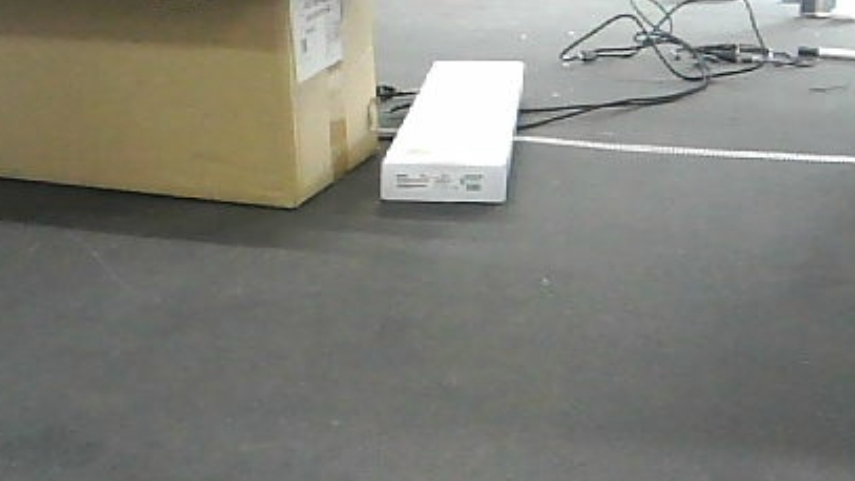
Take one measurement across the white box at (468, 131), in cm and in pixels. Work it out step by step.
Real size ≈ 13.6 cm
Opposite edges: (401, 130), (514, 132)
Size in pixels = sqrt((514 - 401)^2 + (132 - 130)^2) = 113 px
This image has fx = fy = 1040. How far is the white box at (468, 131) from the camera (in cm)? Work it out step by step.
Depth = focal length * real size / size in pixels = 1040 * 13.6 / 113 = 125.2 cm
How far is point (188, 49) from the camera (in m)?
1.080
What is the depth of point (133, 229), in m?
1.077
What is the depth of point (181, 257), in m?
1.002
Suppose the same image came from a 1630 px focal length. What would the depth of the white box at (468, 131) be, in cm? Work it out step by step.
Depth = focal length * real size / size in pixels = 1630 * 13.6 / 113 = 196.2 cm
